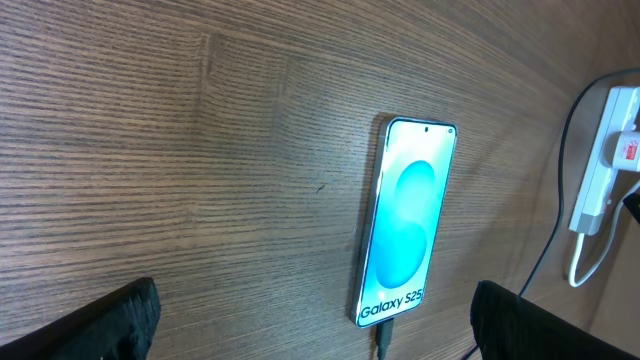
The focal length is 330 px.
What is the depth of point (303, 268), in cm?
19.0
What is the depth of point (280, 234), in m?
0.17
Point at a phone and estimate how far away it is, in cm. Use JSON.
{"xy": [416, 141], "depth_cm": 20.7}
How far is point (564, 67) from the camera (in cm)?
32.7
